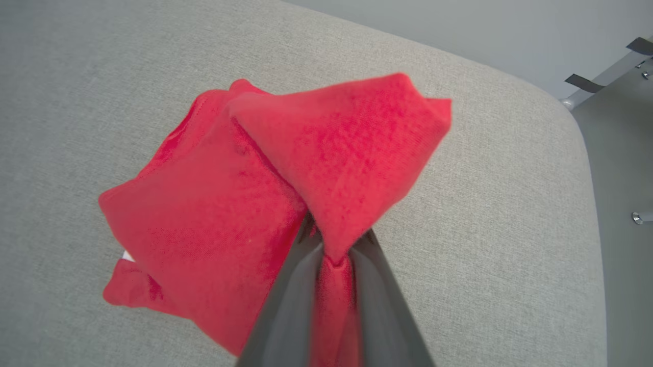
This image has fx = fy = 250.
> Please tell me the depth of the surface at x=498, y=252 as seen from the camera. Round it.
22 cm.
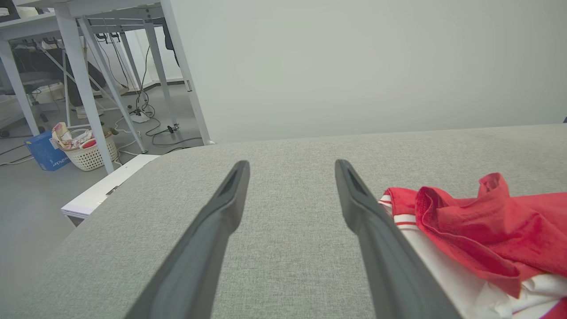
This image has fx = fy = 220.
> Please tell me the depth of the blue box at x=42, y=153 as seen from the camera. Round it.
118 cm.
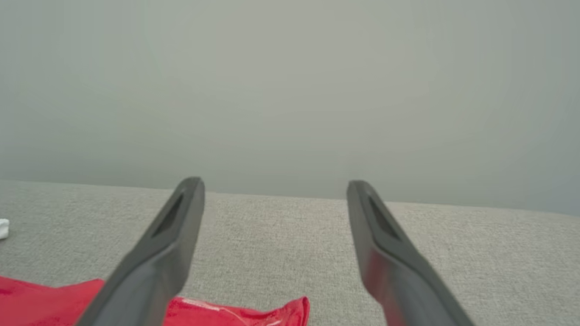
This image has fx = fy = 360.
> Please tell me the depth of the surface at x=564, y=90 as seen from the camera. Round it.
48 cm.
